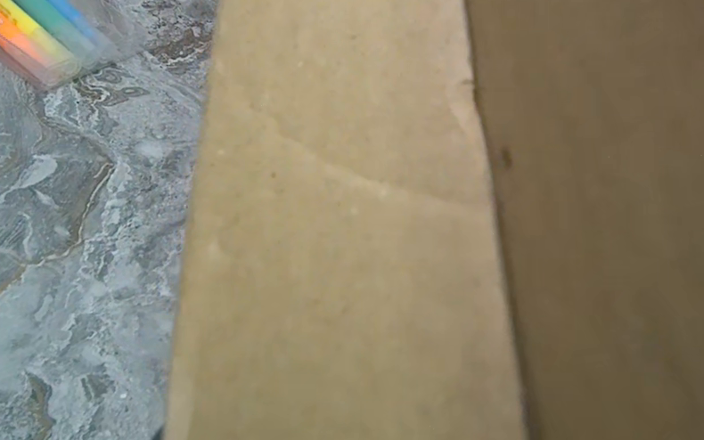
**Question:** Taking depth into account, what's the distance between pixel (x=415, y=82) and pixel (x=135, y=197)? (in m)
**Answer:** About 0.302 m.

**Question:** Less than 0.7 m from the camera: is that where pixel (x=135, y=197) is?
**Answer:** Yep.

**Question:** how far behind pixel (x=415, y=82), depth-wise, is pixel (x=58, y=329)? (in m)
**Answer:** About 0.203 m.

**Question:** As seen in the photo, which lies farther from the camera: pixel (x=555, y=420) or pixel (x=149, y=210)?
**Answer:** Pixel (x=149, y=210).

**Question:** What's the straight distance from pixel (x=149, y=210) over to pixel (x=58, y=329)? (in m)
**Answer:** About 0.084 m.

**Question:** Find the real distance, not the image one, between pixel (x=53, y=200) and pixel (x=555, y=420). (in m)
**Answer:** About 0.317 m.

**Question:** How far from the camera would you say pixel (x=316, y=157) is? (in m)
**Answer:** About 0.082 m.

